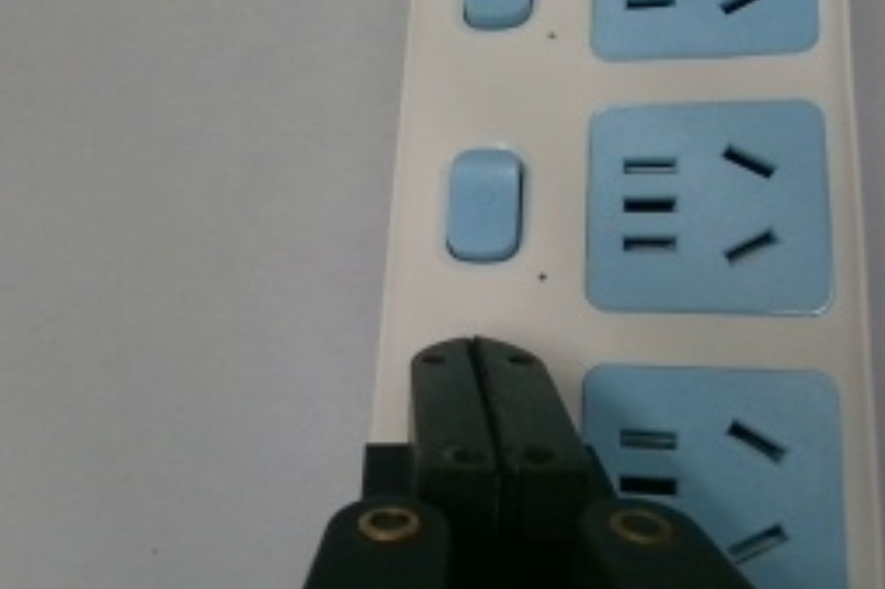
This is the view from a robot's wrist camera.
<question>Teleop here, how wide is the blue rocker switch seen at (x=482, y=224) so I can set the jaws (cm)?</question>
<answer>1.1 cm</answer>
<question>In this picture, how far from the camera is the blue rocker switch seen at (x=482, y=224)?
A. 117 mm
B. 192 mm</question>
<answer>A</answer>
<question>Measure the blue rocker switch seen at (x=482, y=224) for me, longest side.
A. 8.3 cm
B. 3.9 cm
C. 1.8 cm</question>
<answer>C</answer>
